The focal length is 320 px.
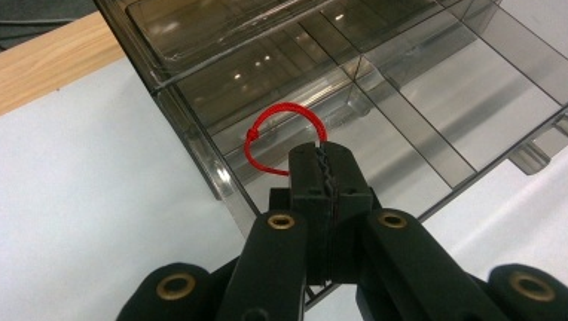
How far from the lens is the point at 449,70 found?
0.24 meters

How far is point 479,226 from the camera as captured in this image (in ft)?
0.61

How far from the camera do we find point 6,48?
1136 mm

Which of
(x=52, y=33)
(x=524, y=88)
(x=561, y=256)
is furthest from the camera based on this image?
(x=52, y=33)

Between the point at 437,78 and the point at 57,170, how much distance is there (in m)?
0.27

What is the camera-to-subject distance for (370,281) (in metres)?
0.07

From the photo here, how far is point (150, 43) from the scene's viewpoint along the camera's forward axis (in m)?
0.12

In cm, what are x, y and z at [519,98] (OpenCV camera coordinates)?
(16.7, -4.4, 22.5)

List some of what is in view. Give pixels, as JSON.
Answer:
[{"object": "open drawer", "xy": [201, 149]}]

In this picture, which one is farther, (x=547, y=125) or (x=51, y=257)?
(x=51, y=257)

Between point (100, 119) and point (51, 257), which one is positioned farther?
point (100, 119)

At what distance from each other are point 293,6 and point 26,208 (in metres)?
0.20

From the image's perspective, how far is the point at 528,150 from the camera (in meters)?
0.12

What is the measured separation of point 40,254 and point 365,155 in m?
0.20

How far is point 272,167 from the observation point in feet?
0.67

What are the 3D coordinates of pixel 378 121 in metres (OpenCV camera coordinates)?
(0.065, -0.027, 0.221)

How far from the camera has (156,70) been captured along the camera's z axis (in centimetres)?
11.2

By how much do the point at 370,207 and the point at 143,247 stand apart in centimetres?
15.4
